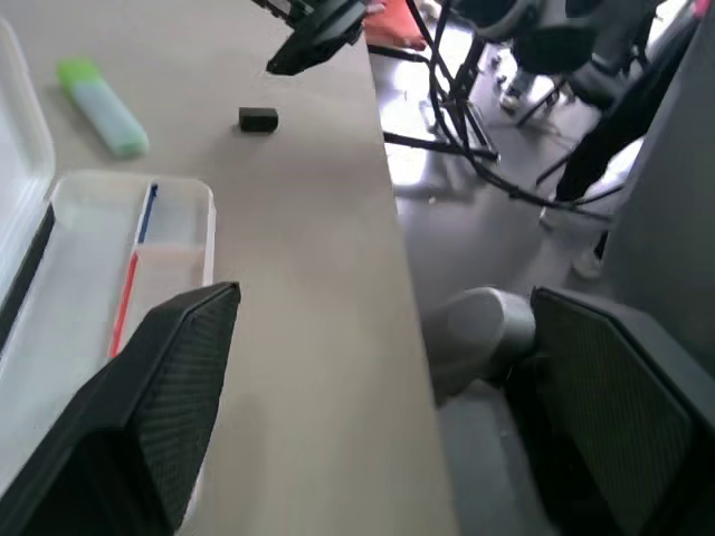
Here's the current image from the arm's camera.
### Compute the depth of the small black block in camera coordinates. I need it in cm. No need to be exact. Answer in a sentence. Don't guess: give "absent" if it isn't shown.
From the lens, the small black block is about 34cm away.

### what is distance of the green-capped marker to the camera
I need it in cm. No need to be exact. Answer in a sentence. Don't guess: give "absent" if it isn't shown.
The image puts the green-capped marker at a depth of 31cm.

